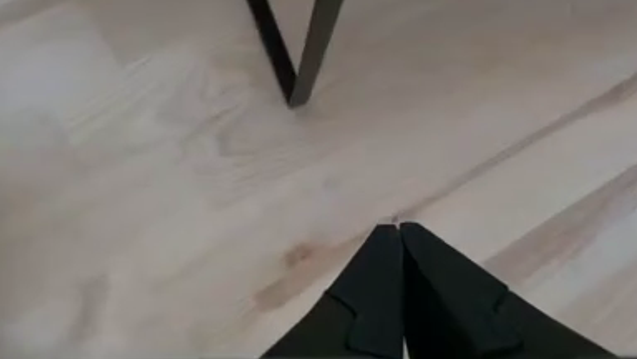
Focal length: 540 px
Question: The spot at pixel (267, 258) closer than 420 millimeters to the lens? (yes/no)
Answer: Yes.

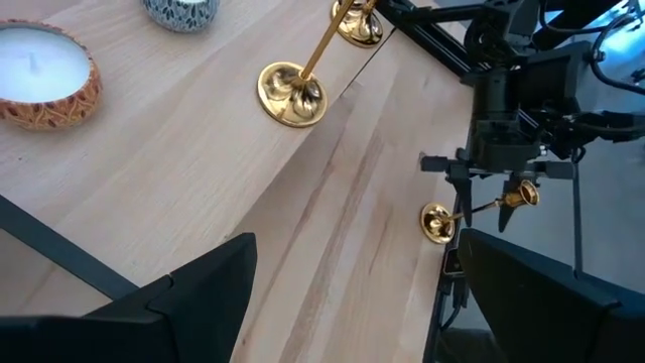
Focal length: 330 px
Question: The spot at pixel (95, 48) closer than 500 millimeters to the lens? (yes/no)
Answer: Yes.

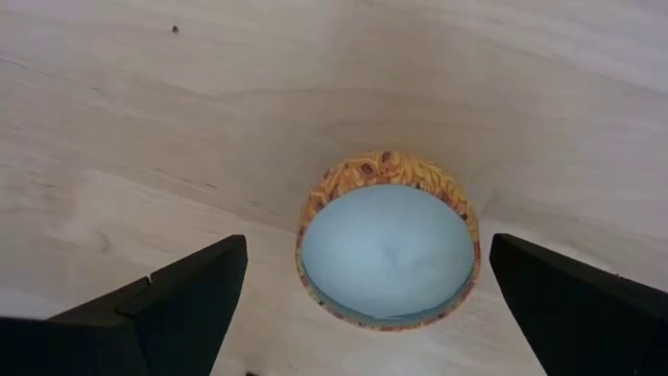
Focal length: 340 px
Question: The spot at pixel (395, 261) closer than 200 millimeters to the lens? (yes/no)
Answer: Yes.

